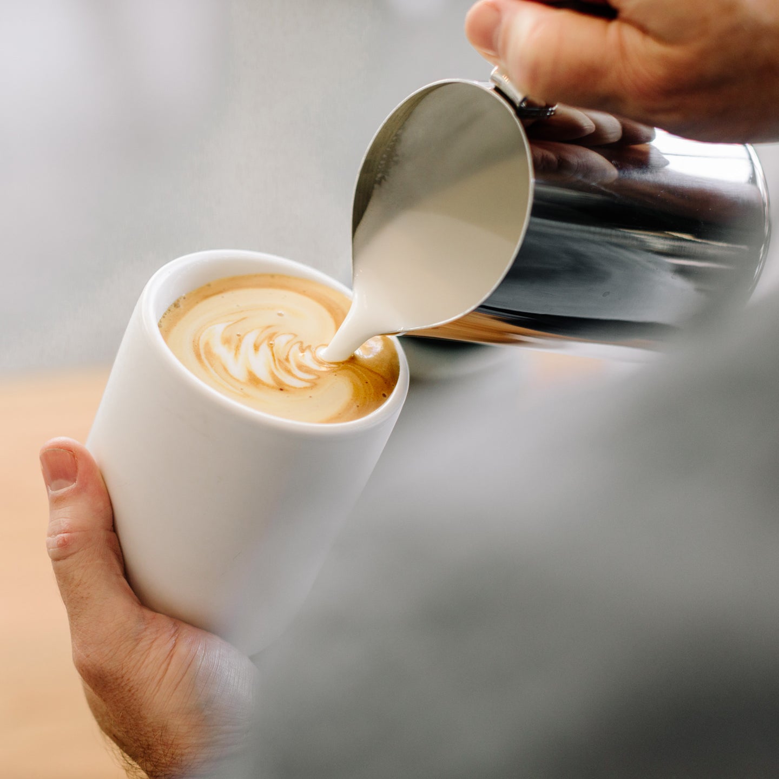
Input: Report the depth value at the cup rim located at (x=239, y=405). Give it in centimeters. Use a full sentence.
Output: The depth at the cup rim located at (x=239, y=405) is 30.8 cm.
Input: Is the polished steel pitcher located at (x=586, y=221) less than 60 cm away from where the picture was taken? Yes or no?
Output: Yes.
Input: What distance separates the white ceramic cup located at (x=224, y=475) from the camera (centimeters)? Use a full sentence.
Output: The z-distance from the camera to the white ceramic cup located at (x=224, y=475) is 31.3 cm.
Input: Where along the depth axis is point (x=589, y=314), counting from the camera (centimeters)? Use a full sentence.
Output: The distance between the lens and point (x=589, y=314) is 33.4 cm.
